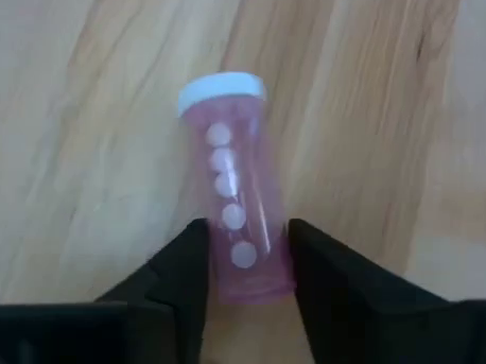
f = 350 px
The pink bottle at (236, 200) width? I need it in m.

0.024m

Can u tell how long the pink bottle at (236, 200) is
I need it in m.

0.066m

